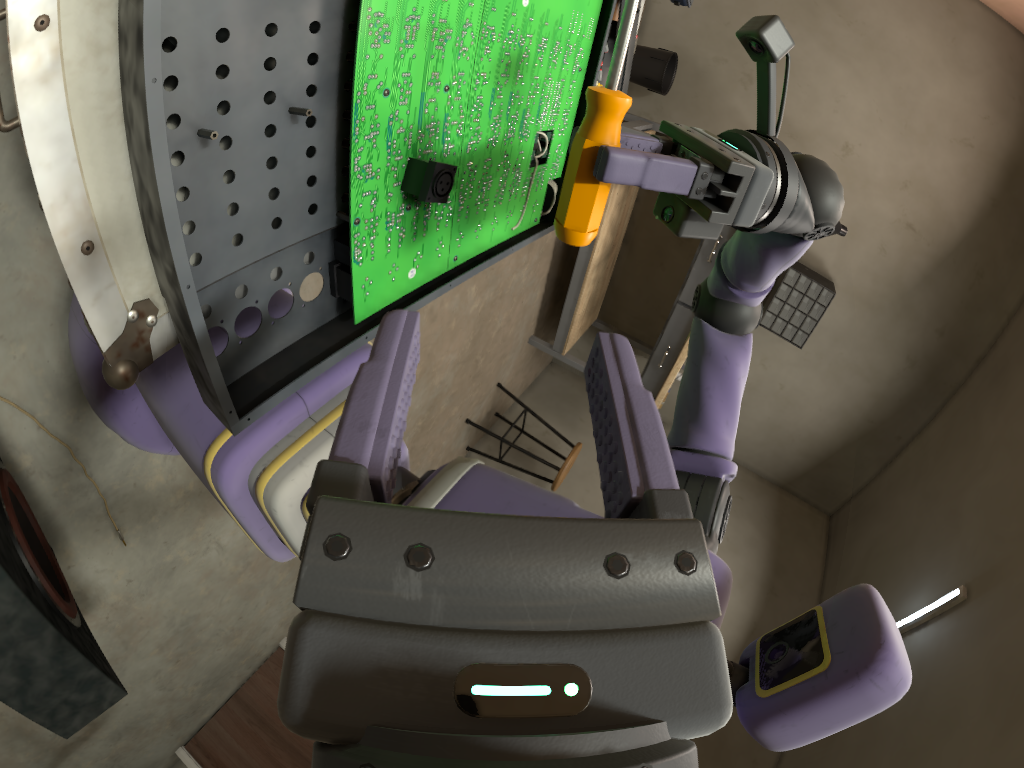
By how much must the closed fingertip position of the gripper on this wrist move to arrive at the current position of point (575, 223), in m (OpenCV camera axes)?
(0.036, -0.073, 0.093)

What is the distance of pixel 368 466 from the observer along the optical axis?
8.4 cm

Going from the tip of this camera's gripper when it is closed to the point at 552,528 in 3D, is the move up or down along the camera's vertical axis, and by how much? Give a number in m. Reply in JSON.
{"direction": "down", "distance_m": 0.036}

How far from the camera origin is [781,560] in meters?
2.43

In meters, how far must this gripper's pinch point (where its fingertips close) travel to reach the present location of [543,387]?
3.11

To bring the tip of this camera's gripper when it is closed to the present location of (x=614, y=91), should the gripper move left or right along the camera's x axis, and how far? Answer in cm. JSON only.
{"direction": "right", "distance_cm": 5.0}

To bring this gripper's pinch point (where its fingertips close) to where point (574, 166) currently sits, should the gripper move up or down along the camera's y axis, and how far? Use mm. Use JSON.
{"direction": "up", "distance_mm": 98}

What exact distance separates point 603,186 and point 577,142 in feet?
0.09

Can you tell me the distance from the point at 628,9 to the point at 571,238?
12.6 centimetres

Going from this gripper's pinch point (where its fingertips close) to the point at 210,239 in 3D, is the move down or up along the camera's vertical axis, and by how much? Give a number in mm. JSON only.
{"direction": "up", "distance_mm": 68}

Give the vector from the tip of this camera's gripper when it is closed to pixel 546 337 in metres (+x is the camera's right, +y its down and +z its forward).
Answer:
(0.238, -0.306, 2.876)

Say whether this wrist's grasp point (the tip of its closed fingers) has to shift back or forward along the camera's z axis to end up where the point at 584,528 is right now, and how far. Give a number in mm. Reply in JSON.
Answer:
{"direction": "back", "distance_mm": 60}

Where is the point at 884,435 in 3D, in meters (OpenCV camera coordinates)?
(2.446, 0.338, 2.156)

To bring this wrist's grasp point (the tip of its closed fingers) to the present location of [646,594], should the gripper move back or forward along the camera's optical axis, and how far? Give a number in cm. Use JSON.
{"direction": "back", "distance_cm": 6.7}

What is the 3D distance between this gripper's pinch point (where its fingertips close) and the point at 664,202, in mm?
180

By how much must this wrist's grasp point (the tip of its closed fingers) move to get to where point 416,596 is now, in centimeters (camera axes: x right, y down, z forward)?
(-1.2, 4.3, -7.1)

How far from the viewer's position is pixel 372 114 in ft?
0.74

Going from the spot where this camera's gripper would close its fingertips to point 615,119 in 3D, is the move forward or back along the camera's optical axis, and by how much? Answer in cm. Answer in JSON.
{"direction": "forward", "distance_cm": 5.1}

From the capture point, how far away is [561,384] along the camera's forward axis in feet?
10.78
